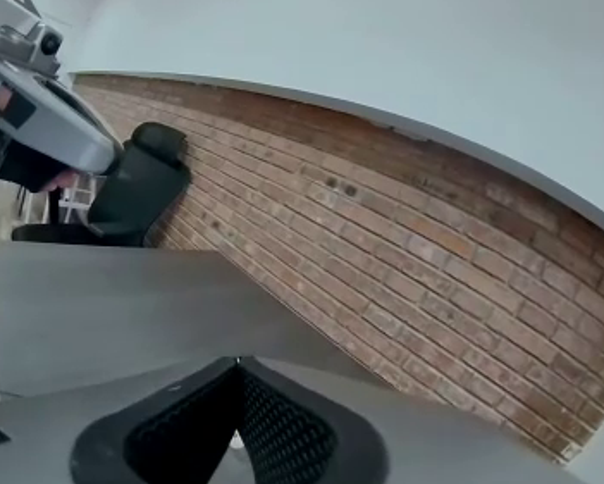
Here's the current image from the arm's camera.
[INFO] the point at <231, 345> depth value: 21.9 in
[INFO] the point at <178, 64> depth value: 41.7 in
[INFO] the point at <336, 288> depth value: 32.8 in
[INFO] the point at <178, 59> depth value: 41.8 in
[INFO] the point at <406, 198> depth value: 29.8 in
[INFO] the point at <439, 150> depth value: 28.3 in
